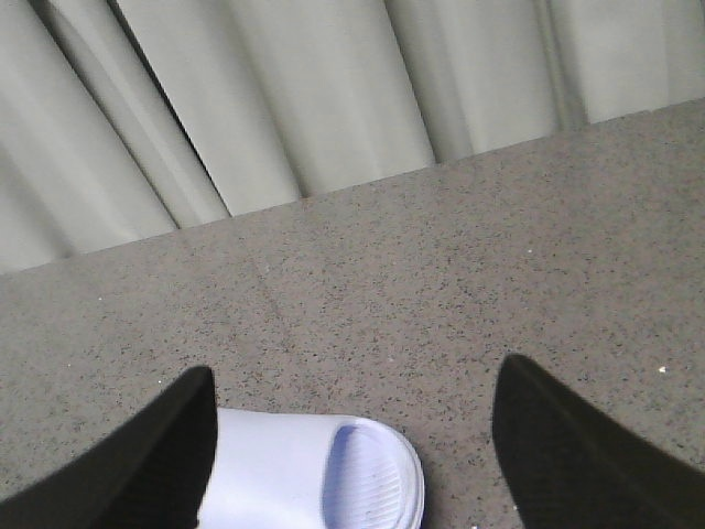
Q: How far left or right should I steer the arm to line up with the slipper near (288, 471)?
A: 3.5 centimetres to the left
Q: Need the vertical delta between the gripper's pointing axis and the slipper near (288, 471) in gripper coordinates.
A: 13.8 centimetres down
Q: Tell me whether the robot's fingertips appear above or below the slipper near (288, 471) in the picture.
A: above
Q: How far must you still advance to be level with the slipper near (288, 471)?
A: 13.0 centimetres
